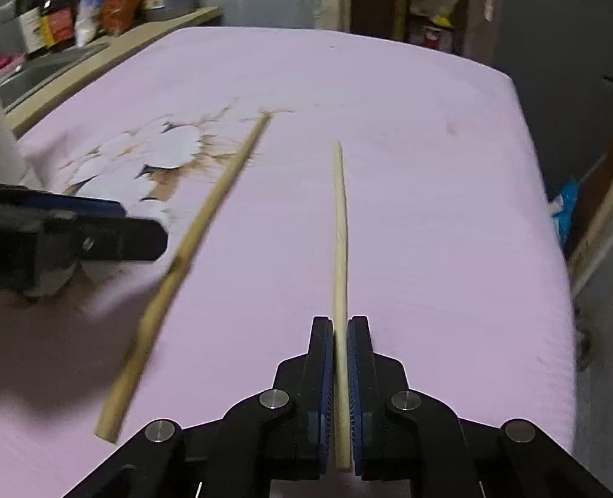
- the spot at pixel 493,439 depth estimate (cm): 6.5
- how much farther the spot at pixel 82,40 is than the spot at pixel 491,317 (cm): 41.0
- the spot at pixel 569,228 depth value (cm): 85.6
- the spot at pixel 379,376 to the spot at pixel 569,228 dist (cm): 106.0
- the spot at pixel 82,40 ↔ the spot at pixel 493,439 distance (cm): 82.9
